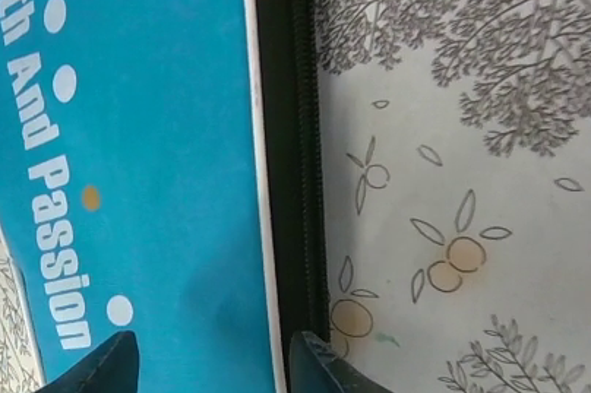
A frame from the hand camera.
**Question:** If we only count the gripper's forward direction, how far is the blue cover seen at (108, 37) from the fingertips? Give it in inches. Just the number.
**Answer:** 3.5

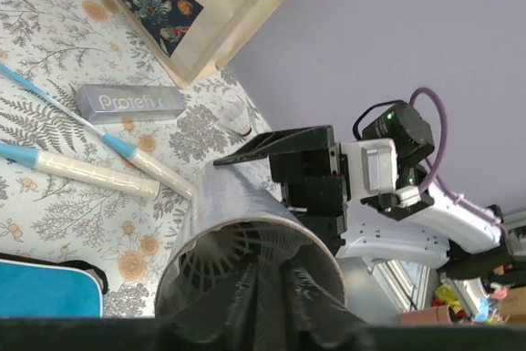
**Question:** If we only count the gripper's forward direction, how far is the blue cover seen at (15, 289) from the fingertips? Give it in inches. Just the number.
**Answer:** 3.7

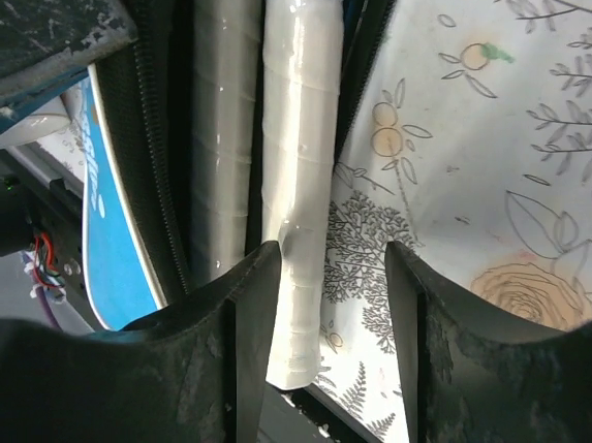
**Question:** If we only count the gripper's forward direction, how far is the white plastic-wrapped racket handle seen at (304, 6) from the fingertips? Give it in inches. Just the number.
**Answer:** 1.6

